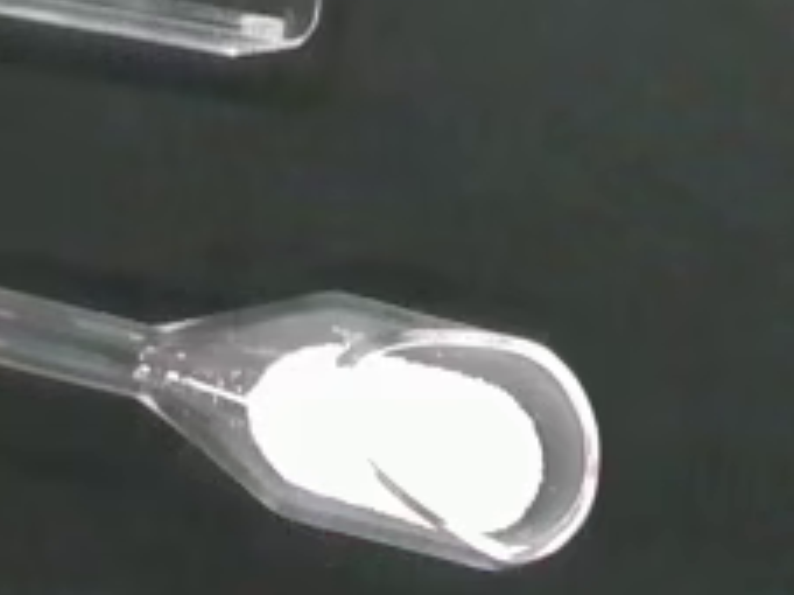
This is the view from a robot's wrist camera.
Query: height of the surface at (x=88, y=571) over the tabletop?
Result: It's 0 millimetres up.
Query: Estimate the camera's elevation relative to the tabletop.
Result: It's 342 millimetres up.
